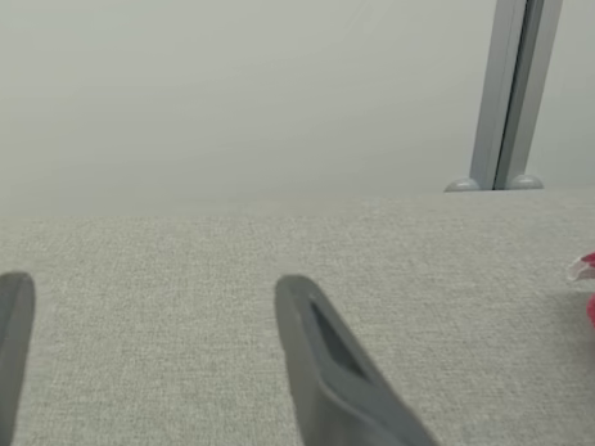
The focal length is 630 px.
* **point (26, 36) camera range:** 66.1 centimeters
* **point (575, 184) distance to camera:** 80.4 centimeters
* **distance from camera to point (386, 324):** 32.2 centimeters
